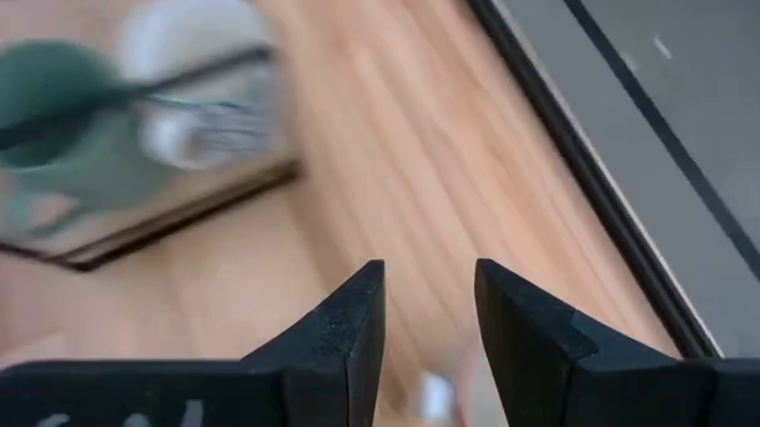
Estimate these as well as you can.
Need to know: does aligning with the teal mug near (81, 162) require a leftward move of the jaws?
yes
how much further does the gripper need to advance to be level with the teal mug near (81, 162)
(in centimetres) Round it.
about 13 centimetres
